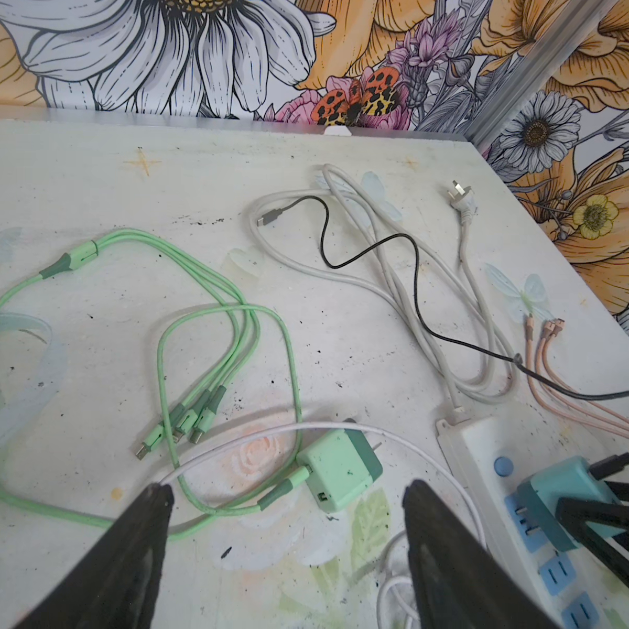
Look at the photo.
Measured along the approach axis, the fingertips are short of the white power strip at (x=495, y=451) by 13.7 centimeters.
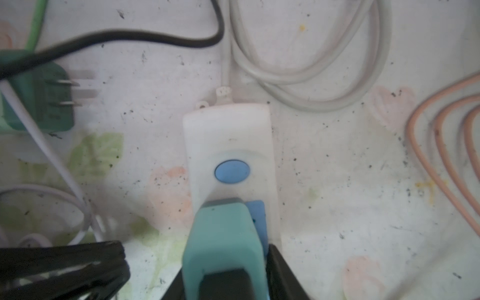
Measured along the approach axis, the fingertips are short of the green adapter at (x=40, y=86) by 4.6 centimeters.
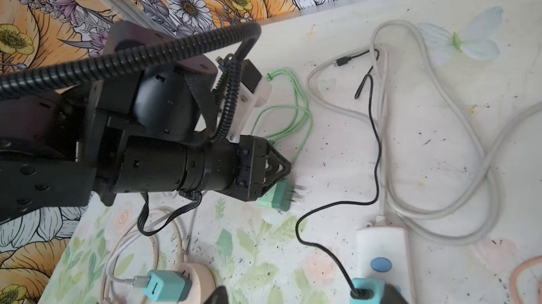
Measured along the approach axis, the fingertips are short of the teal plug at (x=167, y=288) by 14.7 centimeters.
